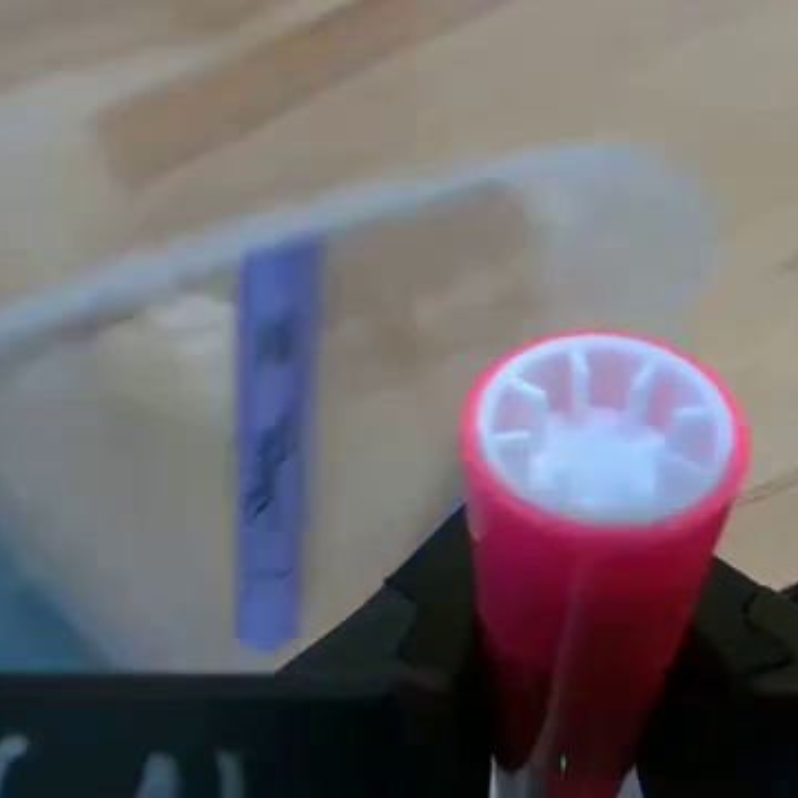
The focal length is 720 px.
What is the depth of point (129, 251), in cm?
17.3
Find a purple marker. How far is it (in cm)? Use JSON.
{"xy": [278, 287], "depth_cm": 18.3}
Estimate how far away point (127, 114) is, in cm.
16.0
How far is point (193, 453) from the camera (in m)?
0.199
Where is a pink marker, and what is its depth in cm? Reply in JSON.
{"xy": [604, 431], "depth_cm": 5.2}
